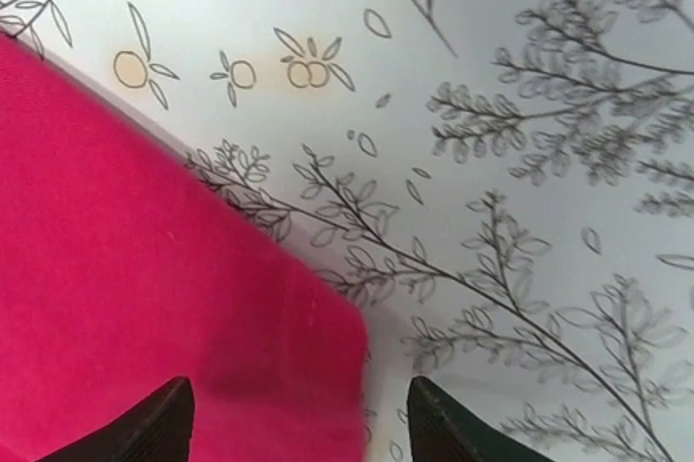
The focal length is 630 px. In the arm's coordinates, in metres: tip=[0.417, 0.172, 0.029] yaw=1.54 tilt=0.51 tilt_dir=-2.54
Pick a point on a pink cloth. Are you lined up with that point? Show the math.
Pink cloth: pixel (10, 266)
Spot straight below the gripper: (310, 370)
Error right in the picture: about -0.086 m
Error up in the picture: about 0.017 m
Picture right, in the arm's axes = (cos(yaw), sin(yaw)) = (cos(1.54), sin(1.54)) = (0.031, 1.000)
Picture up, in the arm's axes = (-sin(yaw), cos(yaw)) = (-1.000, 0.031)
Move = error right * picture right + error up * picture up = -0.086 * (0.031, 1.000) + 0.017 * (-1.000, 0.031) = (-0.020, -0.085) m
Goal = tip + move = (0.417, 0.172) + (-0.020, -0.085) = (0.397, 0.087) m
Length of the move = sqrt((-0.020)^2 + (-0.085)^2) = 0.087 m
Lined up (within 0.02 m)? 0.087 >= 0.02, so no
